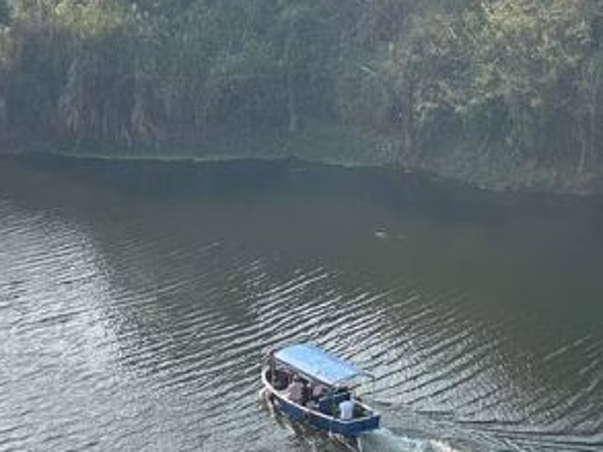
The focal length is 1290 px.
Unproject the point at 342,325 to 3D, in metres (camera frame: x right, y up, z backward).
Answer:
(1.30, -3.12, -40.45)

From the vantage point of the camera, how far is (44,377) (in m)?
37.0

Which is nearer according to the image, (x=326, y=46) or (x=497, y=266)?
(x=497, y=266)

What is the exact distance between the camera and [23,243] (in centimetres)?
4924

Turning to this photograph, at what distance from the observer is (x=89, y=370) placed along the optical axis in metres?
37.4

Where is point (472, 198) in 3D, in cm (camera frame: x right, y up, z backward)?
(730, 119, -5493)

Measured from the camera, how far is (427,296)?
42830 millimetres

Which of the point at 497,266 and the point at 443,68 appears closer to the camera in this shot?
the point at 497,266

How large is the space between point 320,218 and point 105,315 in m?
13.0

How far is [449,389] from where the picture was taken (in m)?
35.2

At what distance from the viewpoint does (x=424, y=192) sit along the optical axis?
55.9 metres

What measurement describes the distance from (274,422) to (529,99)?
25646mm

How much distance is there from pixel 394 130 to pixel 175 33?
11.5 meters

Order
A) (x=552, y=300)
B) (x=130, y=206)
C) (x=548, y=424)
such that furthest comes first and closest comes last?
1. (x=130, y=206)
2. (x=552, y=300)
3. (x=548, y=424)

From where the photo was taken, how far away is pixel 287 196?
2192 inches

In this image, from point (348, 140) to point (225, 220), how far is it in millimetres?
11753

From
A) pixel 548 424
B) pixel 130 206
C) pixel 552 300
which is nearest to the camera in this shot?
pixel 548 424

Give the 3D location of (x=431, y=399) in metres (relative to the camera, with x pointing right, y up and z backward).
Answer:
(3.49, -4.67, -34.63)

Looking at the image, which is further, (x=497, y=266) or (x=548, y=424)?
(x=497, y=266)

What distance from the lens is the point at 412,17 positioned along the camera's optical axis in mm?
60271

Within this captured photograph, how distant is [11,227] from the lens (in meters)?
51.3

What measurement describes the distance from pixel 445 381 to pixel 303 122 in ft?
95.3

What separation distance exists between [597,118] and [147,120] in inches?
841
